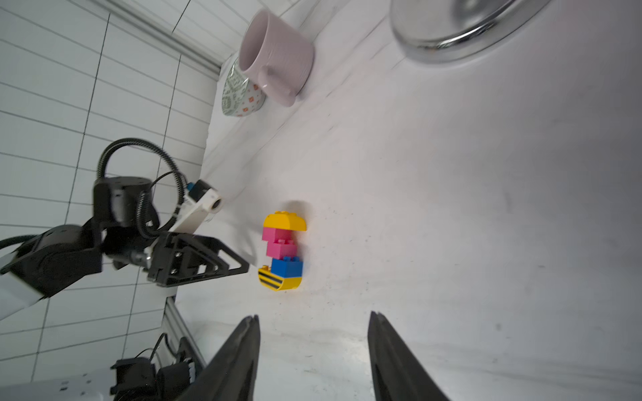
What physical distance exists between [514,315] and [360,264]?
0.419ft

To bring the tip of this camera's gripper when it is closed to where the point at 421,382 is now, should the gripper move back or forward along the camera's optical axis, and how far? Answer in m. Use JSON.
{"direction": "back", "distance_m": 0.035}

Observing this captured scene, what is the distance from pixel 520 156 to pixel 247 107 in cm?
40.1

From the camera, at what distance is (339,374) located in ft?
0.811

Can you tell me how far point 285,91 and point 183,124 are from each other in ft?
1.717

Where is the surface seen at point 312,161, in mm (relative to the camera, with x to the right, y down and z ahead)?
(1, -53, 333)

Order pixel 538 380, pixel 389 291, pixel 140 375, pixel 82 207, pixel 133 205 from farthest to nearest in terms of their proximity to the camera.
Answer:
pixel 82 207, pixel 140 375, pixel 133 205, pixel 389 291, pixel 538 380

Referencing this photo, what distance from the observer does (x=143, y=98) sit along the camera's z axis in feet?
2.099

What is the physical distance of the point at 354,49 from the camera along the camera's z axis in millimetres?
307

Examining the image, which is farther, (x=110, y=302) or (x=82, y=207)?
(x=110, y=302)

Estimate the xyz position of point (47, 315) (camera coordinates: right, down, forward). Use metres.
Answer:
(-0.646, 0.264, 0.550)

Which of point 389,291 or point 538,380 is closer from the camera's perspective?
point 538,380

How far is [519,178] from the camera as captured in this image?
16.8 centimetres

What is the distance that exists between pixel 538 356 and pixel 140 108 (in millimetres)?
869

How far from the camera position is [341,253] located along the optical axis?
0.885 feet

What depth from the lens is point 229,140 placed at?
0.559 metres

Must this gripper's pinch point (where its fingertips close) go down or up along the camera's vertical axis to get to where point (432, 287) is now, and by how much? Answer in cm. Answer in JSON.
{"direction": "down", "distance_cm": 2.0}

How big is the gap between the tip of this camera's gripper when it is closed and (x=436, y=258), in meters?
0.150

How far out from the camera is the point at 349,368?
24.0 centimetres

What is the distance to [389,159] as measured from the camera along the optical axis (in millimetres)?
246

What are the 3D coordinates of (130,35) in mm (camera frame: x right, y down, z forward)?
(-492, -420, 612)

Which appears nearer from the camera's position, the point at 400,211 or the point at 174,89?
the point at 400,211

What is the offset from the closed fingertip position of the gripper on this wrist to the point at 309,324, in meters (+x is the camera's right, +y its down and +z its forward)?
(-0.003, 0.098, 0.193)

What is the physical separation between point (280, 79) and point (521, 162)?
1.002 feet

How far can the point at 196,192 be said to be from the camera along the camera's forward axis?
348mm

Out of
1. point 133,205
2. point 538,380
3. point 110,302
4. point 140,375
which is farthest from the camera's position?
point 110,302

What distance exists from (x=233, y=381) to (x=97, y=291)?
0.791 metres
